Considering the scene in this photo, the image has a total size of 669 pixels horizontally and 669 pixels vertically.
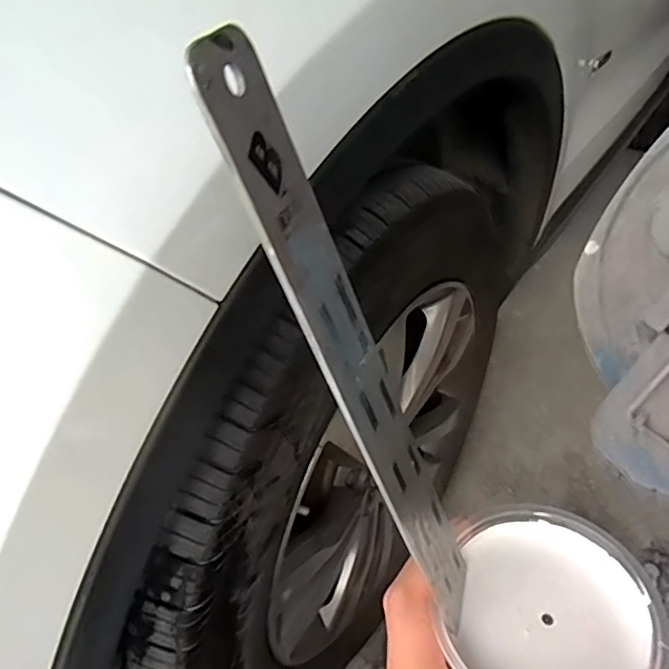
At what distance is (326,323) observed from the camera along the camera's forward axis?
6.18 inches

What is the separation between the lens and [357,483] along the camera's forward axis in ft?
2.284

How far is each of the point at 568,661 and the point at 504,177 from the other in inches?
28.41

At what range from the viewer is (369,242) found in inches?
19.35

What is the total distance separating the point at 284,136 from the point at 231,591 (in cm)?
39.4

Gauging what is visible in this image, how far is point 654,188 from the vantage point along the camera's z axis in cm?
18.2

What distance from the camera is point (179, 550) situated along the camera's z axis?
42.9 cm

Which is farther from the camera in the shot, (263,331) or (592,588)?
(263,331)

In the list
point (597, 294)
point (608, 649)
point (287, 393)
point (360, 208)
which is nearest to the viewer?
point (597, 294)

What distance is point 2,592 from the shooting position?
0.247 m

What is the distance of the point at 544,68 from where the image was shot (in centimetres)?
59.2

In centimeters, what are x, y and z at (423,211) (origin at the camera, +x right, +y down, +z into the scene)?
(8.5, -11.8, 56.6)

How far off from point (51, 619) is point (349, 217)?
1.160 ft

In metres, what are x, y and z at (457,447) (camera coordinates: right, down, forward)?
(0.198, 0.183, 0.954)

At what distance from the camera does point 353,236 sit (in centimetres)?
48.8

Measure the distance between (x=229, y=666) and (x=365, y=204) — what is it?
1.328 feet

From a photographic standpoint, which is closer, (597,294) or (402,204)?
(597,294)

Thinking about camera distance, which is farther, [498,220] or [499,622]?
[498,220]

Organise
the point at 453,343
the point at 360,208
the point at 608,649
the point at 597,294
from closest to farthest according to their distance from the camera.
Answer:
the point at 597,294 < the point at 608,649 < the point at 360,208 < the point at 453,343

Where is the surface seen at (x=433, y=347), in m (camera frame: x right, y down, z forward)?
(0.125, 0.016, 0.739)

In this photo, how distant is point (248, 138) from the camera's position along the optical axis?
0.437 feet

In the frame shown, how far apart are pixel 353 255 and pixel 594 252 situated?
297mm
